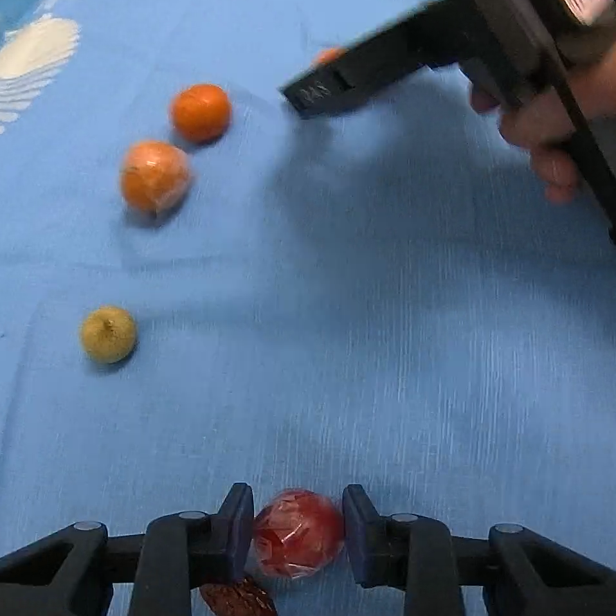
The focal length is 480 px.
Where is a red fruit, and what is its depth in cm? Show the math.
Location: (298, 534)
Edges: (298, 489), (298, 577)
Size in pixels = 577 - 489 = 88 px
Actual size ~ 2.6 cm
Distance = focal length * actual size / size in pixels = 480 * 2.6 / 88 = 14.2 cm
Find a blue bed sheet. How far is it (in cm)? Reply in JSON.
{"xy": [366, 296], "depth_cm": 17.9}
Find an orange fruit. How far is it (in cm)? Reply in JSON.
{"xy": [202, 110], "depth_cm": 21.9}
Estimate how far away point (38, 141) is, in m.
0.276
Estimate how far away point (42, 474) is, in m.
0.187
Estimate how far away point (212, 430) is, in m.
0.176
